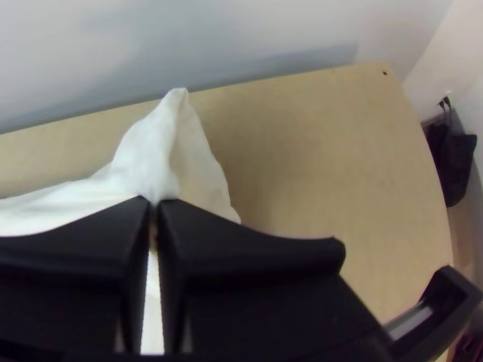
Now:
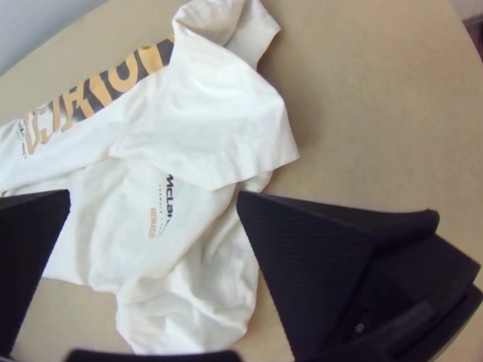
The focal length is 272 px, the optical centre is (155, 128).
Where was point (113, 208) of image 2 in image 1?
out of view
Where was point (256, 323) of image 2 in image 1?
out of view
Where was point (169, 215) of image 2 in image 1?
out of view
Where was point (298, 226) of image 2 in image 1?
on the gripper
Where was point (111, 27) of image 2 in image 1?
[14, 185]
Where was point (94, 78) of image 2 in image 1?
out of view
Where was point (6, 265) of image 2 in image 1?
on the gripper
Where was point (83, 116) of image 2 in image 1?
out of view
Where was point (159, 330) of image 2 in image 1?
out of view
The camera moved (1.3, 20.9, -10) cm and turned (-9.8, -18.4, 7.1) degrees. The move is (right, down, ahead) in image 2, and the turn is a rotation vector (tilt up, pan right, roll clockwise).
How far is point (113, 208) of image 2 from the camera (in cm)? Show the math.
In image 1: out of view, so can't triangulate
Depth by eye ≈ 33.2 cm
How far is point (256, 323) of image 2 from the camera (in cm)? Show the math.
In image 1: out of view, so can't triangulate
Depth by eye ≈ 21.8 cm
